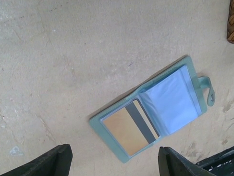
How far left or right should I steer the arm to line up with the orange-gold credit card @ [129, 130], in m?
right by 0.014

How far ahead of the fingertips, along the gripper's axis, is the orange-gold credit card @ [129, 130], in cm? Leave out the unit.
10.3

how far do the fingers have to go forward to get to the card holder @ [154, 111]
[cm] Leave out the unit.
11.9

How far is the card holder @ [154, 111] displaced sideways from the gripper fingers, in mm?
right by 49

